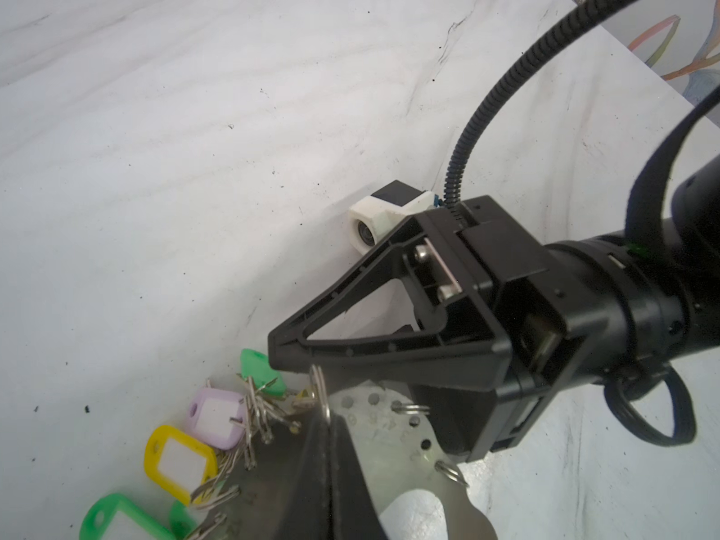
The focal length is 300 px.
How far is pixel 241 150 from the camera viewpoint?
227mm

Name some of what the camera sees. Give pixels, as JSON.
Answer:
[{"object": "plate", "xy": [388, 434]}]

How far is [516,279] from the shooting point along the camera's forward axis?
0.103m

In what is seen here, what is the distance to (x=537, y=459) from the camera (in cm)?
20.3

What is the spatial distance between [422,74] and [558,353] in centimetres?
32.1

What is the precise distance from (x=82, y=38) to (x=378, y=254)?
309mm

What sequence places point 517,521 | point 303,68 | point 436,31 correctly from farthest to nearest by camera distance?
point 436,31 → point 303,68 → point 517,521

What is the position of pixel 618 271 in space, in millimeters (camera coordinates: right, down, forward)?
(98, 0, 127)

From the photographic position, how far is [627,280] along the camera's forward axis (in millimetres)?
125

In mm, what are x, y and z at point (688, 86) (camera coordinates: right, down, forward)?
(518, -273, 533)

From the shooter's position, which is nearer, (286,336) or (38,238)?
(286,336)

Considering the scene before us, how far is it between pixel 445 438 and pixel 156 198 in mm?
217

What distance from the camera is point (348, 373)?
0.104 metres

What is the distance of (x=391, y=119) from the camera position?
29.0 centimetres

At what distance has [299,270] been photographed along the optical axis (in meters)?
0.203

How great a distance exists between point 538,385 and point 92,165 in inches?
10.80

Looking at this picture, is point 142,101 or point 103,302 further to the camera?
point 142,101

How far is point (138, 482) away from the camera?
0.137 metres
